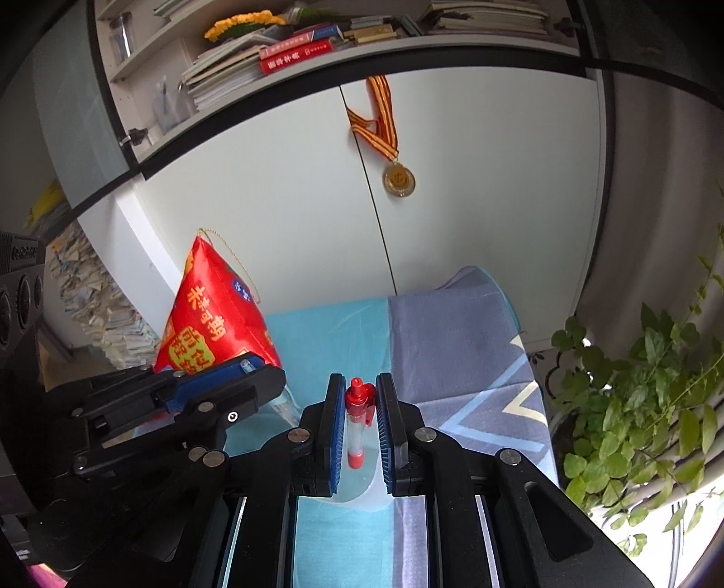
[request] How far are the spot at [483, 391] and the spot at [419, 385] from each other, in inches? Number only.
[reply] 2.7
[request] distance camera the spot at [483, 391]
[inches] Number only.
[reply] 10.3
[request] Which is the far one, the spot at [399, 375] or the spot at [590, 388]?
[reply] spot at [590, 388]
[request] What distance separates the spot at [490, 333] from the camera, in inches? Number only.
[reply] 12.3
[request] What's the camera depth reading for the spot at [150, 449], in inches? Number only.
[reply] 2.8
[request] Which is nearest the camera out of the spot at [419, 385] and the spot at [150, 185]?
[reply] spot at [419, 385]
